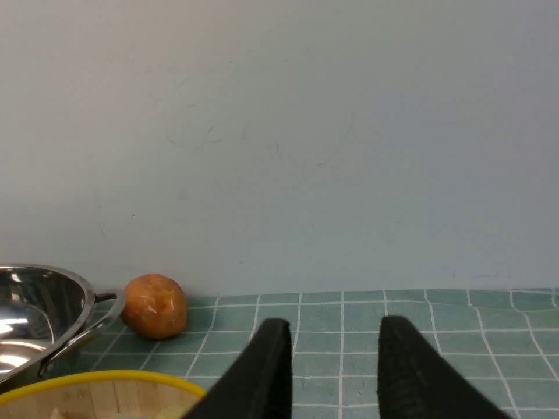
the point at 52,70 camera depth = 56.0 cm.
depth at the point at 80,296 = 51.3 cm.
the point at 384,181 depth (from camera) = 55.7 cm.
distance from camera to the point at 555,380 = 42.1 cm.
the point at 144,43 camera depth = 54.2 cm.
